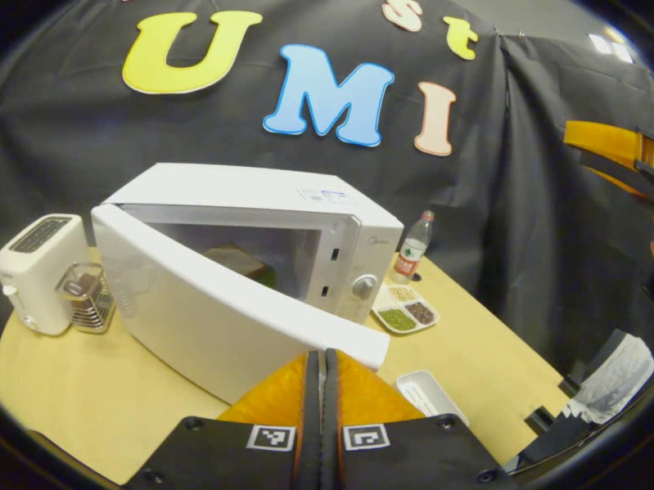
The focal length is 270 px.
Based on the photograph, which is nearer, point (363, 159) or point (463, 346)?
point (463, 346)

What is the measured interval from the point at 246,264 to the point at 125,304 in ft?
0.87

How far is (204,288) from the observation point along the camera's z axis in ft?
0.56

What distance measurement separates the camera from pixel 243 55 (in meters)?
0.46

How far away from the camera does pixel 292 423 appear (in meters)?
0.08

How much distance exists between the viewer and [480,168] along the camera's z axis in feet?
2.93

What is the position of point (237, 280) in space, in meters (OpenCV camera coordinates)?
(-0.065, 0.030, 0.182)

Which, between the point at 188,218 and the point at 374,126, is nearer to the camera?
the point at 188,218

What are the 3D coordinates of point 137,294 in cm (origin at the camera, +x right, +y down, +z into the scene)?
(-20.8, 6.3, 22.8)

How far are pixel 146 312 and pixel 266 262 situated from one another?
1.059ft

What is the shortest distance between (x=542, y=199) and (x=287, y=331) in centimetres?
113.2

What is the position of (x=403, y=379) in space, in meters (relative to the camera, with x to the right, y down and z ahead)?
(0.130, 0.260, 0.375)

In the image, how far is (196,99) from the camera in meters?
0.47

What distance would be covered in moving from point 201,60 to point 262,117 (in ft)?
0.80

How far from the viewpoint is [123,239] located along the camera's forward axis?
19.8cm

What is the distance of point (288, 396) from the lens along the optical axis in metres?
0.10

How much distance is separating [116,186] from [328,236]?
53.8 cm

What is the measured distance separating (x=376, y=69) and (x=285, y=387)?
32.98 inches

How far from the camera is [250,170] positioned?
19.91 inches

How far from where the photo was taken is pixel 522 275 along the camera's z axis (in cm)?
85.1

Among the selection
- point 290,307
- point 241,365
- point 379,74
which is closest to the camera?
point 290,307

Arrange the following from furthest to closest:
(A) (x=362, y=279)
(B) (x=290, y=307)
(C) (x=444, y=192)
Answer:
1. (C) (x=444, y=192)
2. (A) (x=362, y=279)
3. (B) (x=290, y=307)

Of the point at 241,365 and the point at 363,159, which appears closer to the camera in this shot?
the point at 241,365
